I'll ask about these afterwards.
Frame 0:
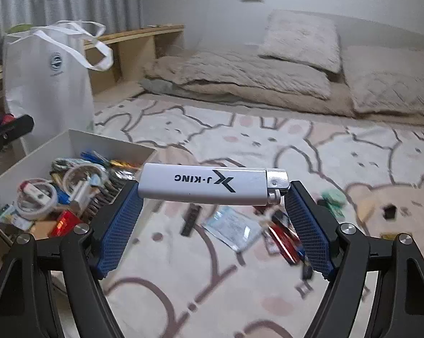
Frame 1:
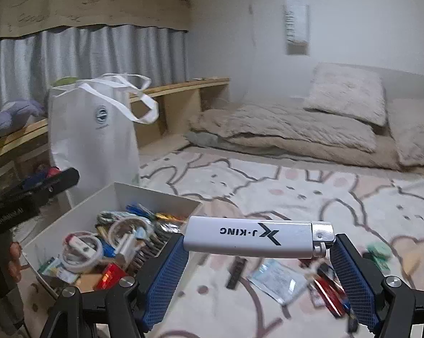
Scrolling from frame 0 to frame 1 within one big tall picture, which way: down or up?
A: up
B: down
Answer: A: up
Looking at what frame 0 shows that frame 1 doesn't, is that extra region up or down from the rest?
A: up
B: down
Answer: B: down
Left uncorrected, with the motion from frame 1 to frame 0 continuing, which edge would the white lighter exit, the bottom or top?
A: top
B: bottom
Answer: A: top
